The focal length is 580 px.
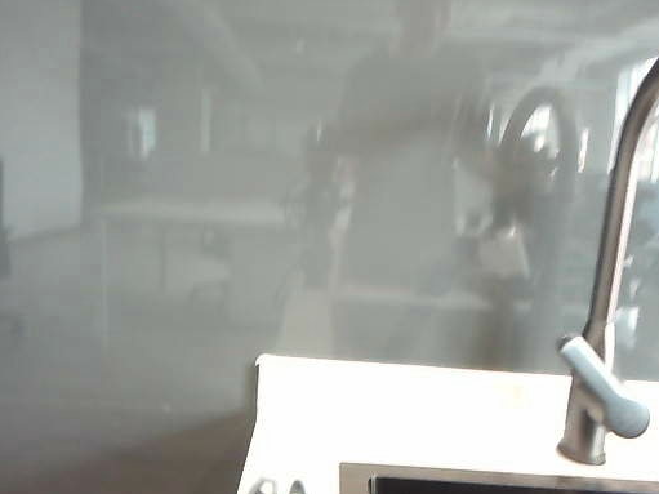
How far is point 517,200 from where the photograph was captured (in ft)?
2.04

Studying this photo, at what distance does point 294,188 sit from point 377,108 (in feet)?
0.39

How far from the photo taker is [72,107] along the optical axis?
0.59m

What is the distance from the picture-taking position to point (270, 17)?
585mm

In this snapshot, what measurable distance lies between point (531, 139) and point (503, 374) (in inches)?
10.03

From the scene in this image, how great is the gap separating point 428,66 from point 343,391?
34.9cm

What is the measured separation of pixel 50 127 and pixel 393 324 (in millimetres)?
403

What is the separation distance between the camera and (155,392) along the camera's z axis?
632 mm

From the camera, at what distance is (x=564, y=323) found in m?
0.64

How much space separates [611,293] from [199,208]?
0.41m

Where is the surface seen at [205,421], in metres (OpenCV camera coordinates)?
(-0.135, 0.191, 0.638)

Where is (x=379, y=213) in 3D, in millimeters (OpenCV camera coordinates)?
(53, -35, 617)

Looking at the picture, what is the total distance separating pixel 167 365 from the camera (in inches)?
24.74

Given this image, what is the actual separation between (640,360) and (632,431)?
0.567 ft

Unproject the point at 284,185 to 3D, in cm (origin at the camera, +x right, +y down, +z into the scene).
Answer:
(-4.7, -6.4, 60.8)

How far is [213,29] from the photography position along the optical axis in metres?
0.58

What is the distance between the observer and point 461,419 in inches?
24.79

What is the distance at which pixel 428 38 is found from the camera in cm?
59.3
